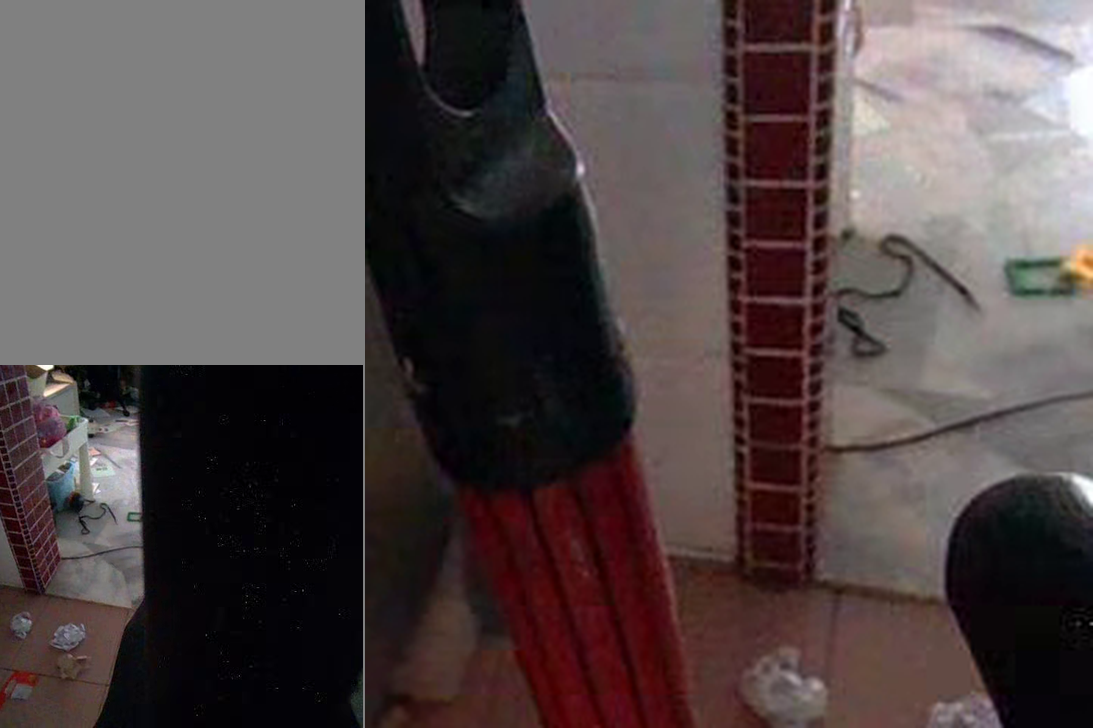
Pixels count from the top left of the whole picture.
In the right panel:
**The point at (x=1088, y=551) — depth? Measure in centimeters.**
9.0 centimeters

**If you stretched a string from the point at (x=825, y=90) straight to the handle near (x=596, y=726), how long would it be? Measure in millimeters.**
735 millimeters

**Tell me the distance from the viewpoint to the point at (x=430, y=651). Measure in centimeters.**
99.2 centimeters

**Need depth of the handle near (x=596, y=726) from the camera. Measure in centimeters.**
10.3 centimeters

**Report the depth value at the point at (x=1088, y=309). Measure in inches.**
56.9 inches

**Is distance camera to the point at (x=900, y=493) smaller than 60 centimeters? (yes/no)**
No

